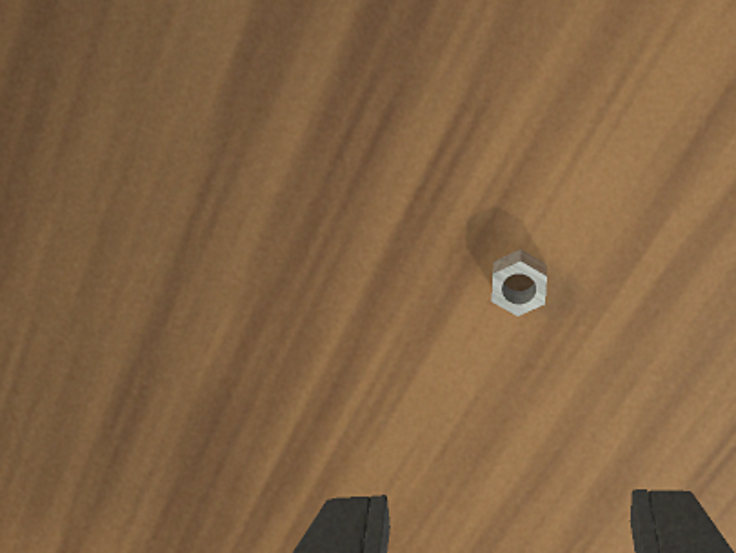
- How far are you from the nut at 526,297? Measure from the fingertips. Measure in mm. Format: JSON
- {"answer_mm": 68}
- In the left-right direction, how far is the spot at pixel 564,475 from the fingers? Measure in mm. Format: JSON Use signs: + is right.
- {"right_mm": 12}
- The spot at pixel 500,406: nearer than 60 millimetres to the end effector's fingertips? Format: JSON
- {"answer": false}
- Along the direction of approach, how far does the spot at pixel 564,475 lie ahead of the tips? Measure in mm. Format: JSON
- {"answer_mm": 70}
